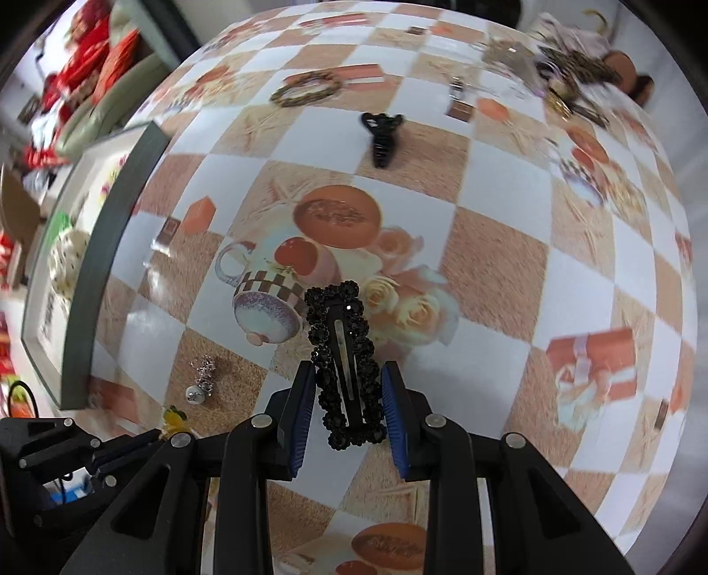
i need the depth for the spot at pixel (341, 113)
Measure in mm. about 172 mm
How far into the scene is the spot at pixel (285, 495), counting from the camera in mm? about 126 mm
Judging by depth only, is the spot at pixel (174, 151) nearer to the viewer than the spot at pixel (334, 338)? no
How far do you reckon the spot at pixel (332, 349) is from the spot at pixel (285, 495) in mm? about 95 mm
Give me the range from the camera to the spot at pixel (332, 349). Measure in mm. about 123 mm
which is deeper the spot at pixel (452, 407) or the spot at pixel (314, 147) the spot at pixel (314, 147)
Please compute the straight-line distance between the spot at pixel (314, 147) and the spot at pixel (341, 113). Measure in mm. about 41 mm
